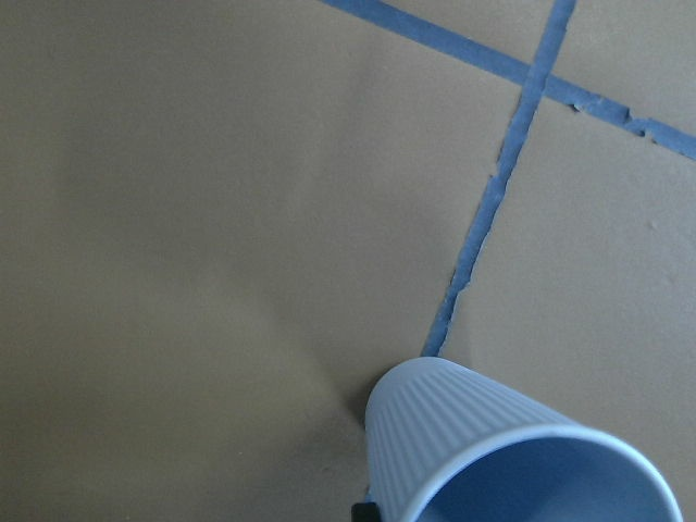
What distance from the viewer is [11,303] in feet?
0.705

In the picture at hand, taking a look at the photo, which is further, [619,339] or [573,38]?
[619,339]

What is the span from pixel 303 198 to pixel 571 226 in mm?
125

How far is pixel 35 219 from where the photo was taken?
212mm

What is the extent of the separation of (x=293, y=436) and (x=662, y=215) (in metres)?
0.204

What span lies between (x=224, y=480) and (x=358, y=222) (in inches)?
5.28

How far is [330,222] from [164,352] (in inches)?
3.68

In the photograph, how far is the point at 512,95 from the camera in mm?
226

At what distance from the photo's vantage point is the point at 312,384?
0.764 ft

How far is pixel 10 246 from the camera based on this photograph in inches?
8.34

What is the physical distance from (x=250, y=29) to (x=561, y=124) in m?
0.143

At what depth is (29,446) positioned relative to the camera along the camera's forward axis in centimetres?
22.3

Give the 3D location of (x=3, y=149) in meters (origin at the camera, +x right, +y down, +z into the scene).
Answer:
(-0.142, -0.047, 0.207)

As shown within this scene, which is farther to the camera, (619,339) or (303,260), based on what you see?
(619,339)

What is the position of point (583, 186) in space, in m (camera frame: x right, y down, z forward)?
(0.109, -0.036, 0.234)

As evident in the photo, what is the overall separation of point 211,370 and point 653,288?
0.698 ft

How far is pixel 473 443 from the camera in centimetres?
16.9

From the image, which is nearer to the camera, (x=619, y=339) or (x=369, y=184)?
(x=369, y=184)

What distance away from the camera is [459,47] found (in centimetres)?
22.1

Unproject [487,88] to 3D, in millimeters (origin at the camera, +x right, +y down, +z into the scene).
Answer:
(62, -78, 224)

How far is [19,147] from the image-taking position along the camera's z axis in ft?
0.681
